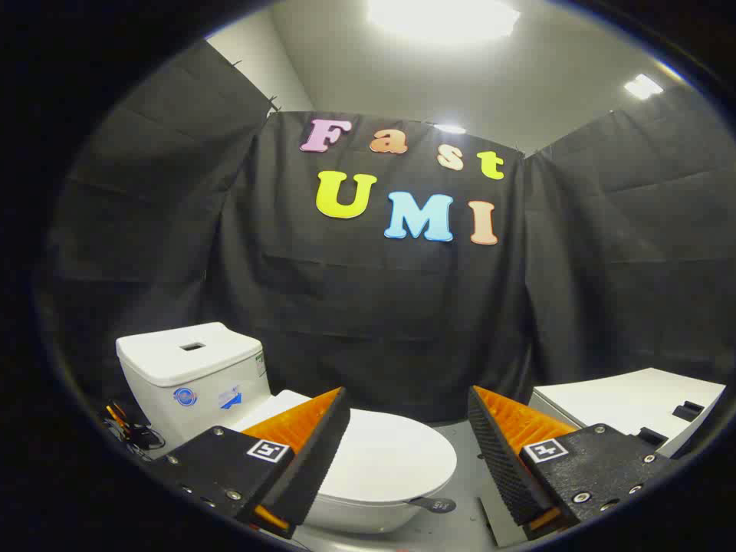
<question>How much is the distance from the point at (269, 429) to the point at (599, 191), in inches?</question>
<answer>57.7 in</answer>
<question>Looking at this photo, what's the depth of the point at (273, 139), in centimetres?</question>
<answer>122.7 cm</answer>
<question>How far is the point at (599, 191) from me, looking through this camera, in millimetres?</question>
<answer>776 mm</answer>
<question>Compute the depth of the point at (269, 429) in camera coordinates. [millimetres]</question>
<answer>95 mm</answer>
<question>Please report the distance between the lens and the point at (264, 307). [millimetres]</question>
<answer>1092 mm</answer>
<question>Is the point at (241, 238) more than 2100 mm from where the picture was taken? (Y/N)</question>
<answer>N</answer>
